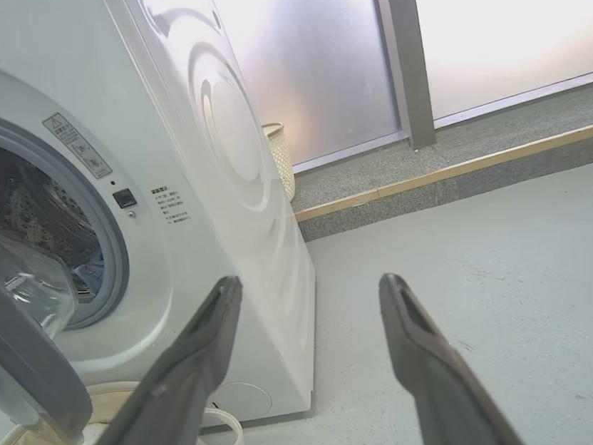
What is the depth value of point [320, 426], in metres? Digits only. 0.63
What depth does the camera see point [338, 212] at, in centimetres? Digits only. 119
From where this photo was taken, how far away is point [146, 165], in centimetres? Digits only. 42
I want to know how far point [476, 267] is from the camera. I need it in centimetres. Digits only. 86
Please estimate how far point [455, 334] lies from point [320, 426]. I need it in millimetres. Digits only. 330
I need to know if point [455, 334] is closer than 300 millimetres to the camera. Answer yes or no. no
